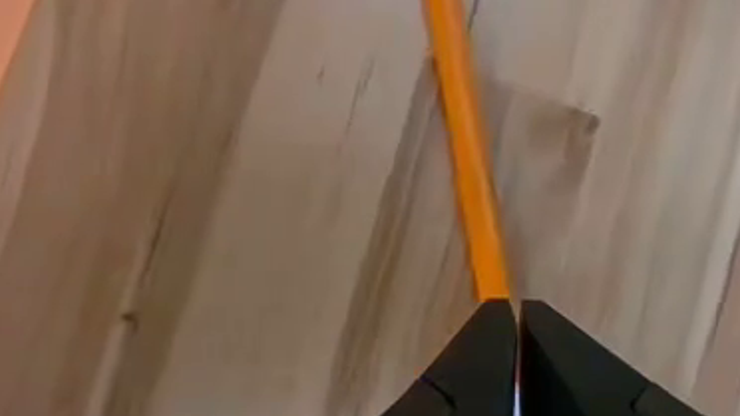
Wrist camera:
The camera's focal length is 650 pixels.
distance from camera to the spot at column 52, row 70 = 13.6 centimeters
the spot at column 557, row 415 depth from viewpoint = 7.4 centimeters
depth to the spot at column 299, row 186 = 14.2 centimeters
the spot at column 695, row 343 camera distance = 15.2 centimeters
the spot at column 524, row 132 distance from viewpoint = 14.6 centimeters
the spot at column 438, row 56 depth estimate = 14.1 centimeters
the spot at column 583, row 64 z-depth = 14.7 centimeters
